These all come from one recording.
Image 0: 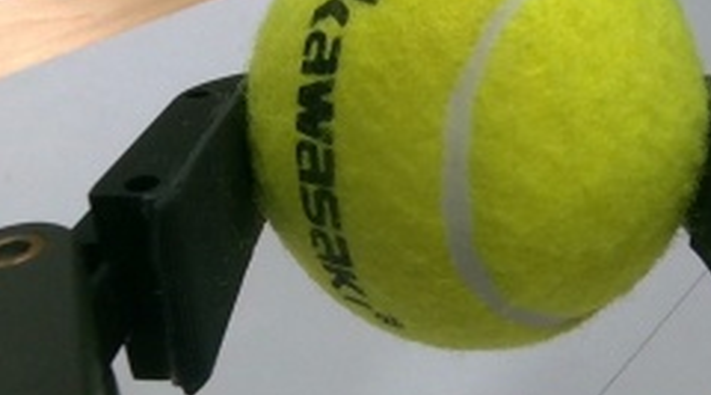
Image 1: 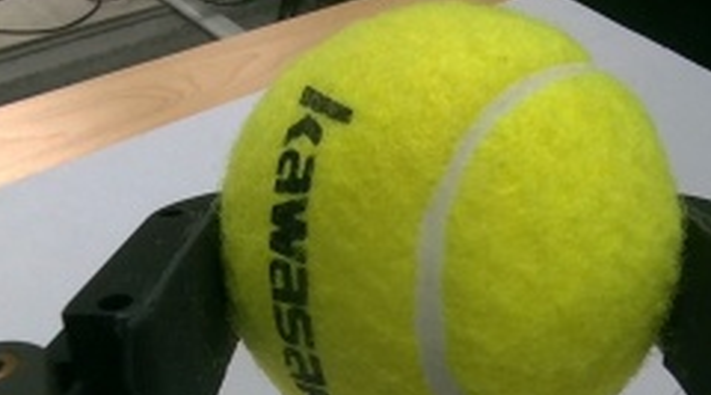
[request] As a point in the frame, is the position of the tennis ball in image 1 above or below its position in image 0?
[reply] below
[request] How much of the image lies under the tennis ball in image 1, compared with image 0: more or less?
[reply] less
